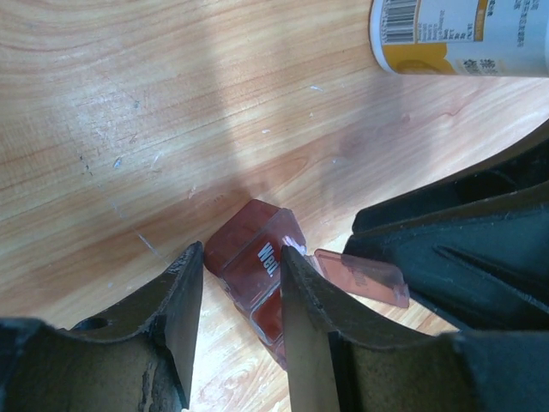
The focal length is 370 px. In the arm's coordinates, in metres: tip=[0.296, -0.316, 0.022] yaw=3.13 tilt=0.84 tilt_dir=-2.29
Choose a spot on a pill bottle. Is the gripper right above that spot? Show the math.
Pill bottle: at (472, 38)
Where the gripper would land: (241, 252)
Offset right in the image: about 0.093 m
Offset up in the image: about 0.085 m
Image right, in the arm's axes = (cos(yaw), sin(yaw)) = (cos(3.13), sin(3.13)) = (-1.000, 0.012)
Image up, in the arm's axes = (-sin(yaw), cos(yaw)) = (-0.012, -1.000)
Move = offset right * image right + offset up * image up = 0.093 * (-1.000, 0.012) + 0.085 * (-0.012, -1.000) = (-0.094, -0.084) m
Goal = tip + move = (0.296, -0.316) + (-0.094, -0.084) = (0.202, -0.400) m
Distance to move = sqrt((-0.094)^2 + (-0.084)^2) = 0.126 m
Lined up (within 0.02 m)? 0.126 >= 0.02, so no
